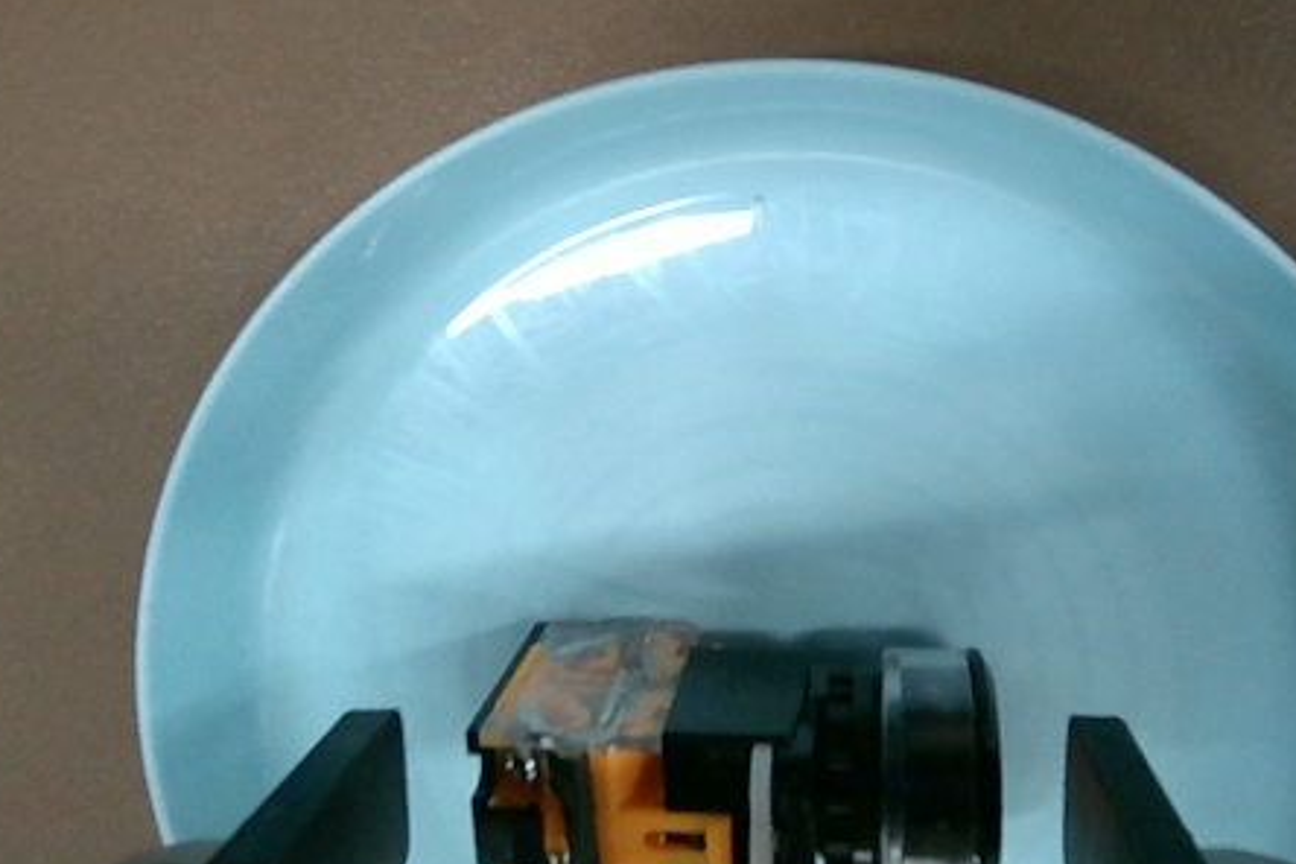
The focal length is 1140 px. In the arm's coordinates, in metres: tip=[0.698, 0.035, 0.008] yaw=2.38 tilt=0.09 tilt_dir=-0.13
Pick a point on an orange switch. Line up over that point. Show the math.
Orange switch: at (710, 786)
Going straight down, the gripper lands at: (735, 779)
Offset right in the picture ≈ 0.000 m
Offset up in the picture ≈ 0.013 m
Picture right, in the arm's axes = (cos(yaw), sin(yaw)) = (cos(2.38), sin(2.38)) = (-0.724, 0.690)
Picture up, in the arm's axes = (-sin(yaw), cos(yaw)) = (-0.690, -0.724)
Move = offset right × picture right + offset up × picture up = 0.000 × (-0.724, 0.690) + 0.013 × (-0.690, -0.724) = (-0.009, -0.009) m
Goal = tip + move = (0.698, 0.035) + (-0.009, -0.009) = (0.689, 0.026) m
Length of the move = √((-0.009)² + (-0.009)²) = 0.013 m
Lined up before the move (within 0.02 m)? 0.013 < 0.02, so yes
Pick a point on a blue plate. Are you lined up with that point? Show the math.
Blue plate: at (448, 398)
Going straight down, the gripper lands at: (735, 779)
Offset right in the picture ≈ -0.041 m
Offset up in the picture ≈ 0.056 m
Picture right, in the arm's axes = (cos(yaw), sin(yaw)) = (cos(2.38), sin(2.38)) = (-0.724, 0.690)
Picture up, in the arm's axes = (-sin(yaw), cos(yaw)) = (-0.690, -0.724)
Move = offset right × picture right + offset up × picture up = -0.041 × (-0.724, 0.690) + 0.056 × (-0.690, -0.724) = (-0.009, -0.069) m
Goal = tip + move = (0.698, 0.035) + (-0.009, -0.069) = (0.689, -0.034) m
Length of the move = √((-0.009)² + (-0.069)²) = 0.070 m
Lined up (within 0.02 m)? 0.070 ≥ 0.02, so no
